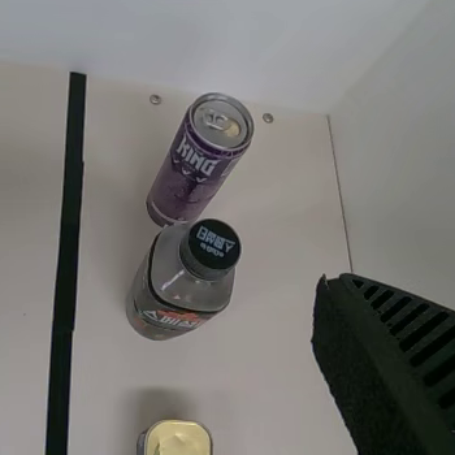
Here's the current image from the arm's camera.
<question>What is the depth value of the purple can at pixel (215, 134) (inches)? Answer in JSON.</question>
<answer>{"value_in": 15.8}</answer>
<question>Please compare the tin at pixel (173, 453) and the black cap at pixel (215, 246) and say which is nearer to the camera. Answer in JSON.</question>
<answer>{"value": "black cap"}</answer>
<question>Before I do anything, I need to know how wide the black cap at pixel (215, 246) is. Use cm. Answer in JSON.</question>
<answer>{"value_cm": 3.8}</answer>
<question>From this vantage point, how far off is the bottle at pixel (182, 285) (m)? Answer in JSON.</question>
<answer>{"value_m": 0.366}</answer>
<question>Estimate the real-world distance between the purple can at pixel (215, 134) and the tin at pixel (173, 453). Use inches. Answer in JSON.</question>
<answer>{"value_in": 10.0}</answer>
